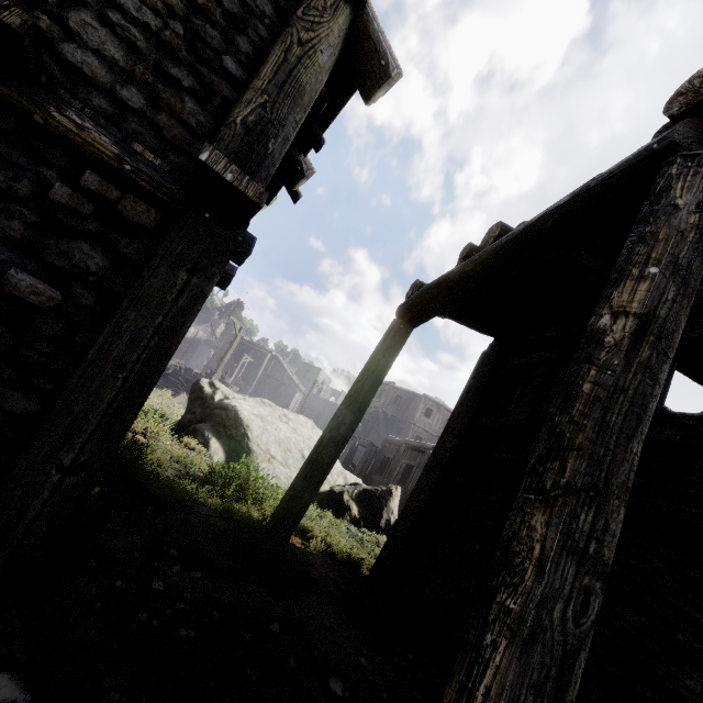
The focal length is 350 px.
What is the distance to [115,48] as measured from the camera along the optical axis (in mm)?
2703

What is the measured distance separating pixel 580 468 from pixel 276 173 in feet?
24.1

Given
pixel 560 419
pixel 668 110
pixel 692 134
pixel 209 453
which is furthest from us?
pixel 209 453

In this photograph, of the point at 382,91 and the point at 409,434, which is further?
the point at 409,434

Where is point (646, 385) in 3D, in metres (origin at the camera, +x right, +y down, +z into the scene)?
(1.42, 0.16, 1.69)

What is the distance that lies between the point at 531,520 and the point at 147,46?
4.21m

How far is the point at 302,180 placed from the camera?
6.36 meters

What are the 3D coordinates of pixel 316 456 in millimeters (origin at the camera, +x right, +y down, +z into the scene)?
(-574, 1740, 5832)

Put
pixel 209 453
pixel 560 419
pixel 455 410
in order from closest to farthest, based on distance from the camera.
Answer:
pixel 560 419
pixel 455 410
pixel 209 453

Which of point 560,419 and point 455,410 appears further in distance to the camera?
point 455,410

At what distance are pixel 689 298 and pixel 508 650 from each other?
76.5 inches

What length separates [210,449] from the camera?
9617mm

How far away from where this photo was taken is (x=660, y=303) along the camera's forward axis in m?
1.83

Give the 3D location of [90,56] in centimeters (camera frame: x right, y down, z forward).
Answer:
(-194, -219, 262)

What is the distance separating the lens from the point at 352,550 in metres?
6.64

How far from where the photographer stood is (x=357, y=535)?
8703mm

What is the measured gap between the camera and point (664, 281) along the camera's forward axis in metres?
1.88

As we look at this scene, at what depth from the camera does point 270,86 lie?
3.14 meters

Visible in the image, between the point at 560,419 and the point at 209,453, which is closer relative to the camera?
the point at 560,419

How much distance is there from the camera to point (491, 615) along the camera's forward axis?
4.83 ft

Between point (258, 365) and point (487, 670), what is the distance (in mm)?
49299

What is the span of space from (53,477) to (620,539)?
4.73 m

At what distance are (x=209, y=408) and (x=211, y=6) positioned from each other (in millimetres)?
9494
